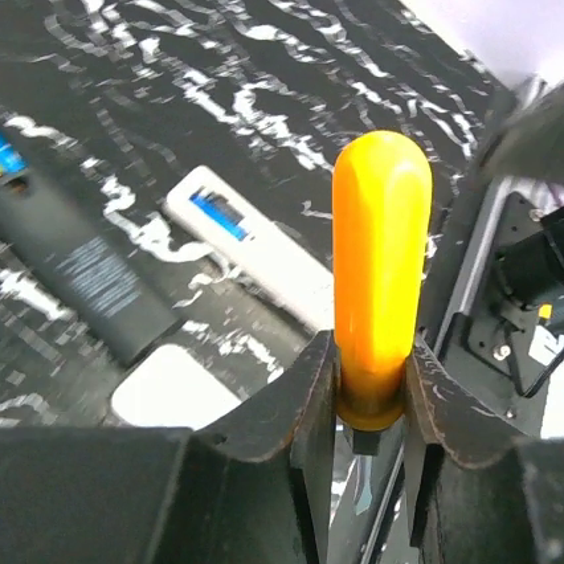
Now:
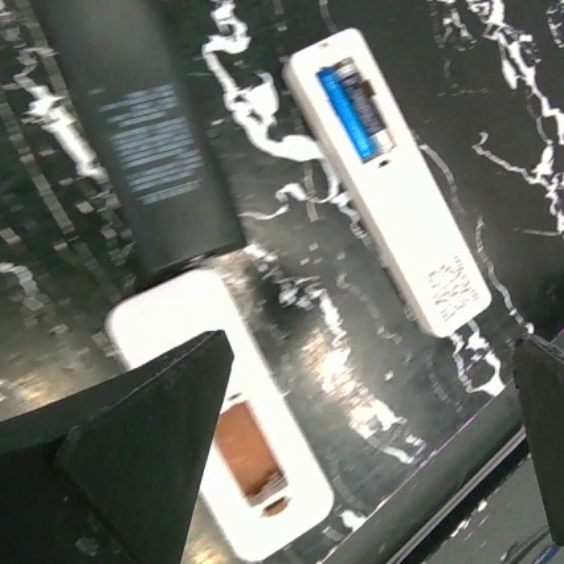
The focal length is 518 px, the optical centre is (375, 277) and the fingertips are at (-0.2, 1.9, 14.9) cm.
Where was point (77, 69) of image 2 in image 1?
[30, 249]
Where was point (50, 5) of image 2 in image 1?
out of view
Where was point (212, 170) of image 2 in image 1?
[145, 280]
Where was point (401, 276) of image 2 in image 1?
[294, 307]
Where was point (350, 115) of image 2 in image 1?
[220, 217]
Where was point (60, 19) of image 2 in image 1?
[8, 222]
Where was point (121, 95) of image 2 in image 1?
[67, 255]
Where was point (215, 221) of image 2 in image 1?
[160, 311]
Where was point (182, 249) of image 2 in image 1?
[145, 337]
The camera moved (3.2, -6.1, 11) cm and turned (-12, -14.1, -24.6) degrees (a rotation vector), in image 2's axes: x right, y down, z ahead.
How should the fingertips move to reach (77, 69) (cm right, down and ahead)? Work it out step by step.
Same point in image 1: (30, 249)
Lens distortion: small
With the camera's turn undone = (30, 249) rotated by (12, 14.1, 24.6) degrees = (235, 40)
Parallax in x = 235 - 77 = 158 px
Pixels from centre = 235 - 375 = -140 px
Depth = (focal length · move right - pixels from centre · move ahead) / parallax = (518 · 3.2 - (-140) · 11) / 158 = (1657.6 - (-1540)) / 158 = 3197.6 / 158 = 20.2 cm
Right of the camera ≈ -11.7 cm
Down from the camera ≈ -8.3 cm
Offset = (right, down, depth) - fingertips = (-11.7, -8.3, 20.2) - (-0.2, 1.9, 14.9) = (-11.5, -10.2, 5.3) cm
Would the fingertips close on that exact spot? no
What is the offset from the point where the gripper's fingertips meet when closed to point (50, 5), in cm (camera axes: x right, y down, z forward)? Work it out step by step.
Same point in image 1: out of view, so can't triangulate
Depth by eye ≈ 19.4 cm
Right of the camera ≈ -12.3 cm
Down from the camera ≈ -10.3 cm
Offset = (right, down, depth) - fingertips = (-12.3, -10.3, 19.4) - (-0.2, 1.9, 14.9) = (-12.1, -12.2, 4.5) cm
Would the fingertips close on that exact spot? no
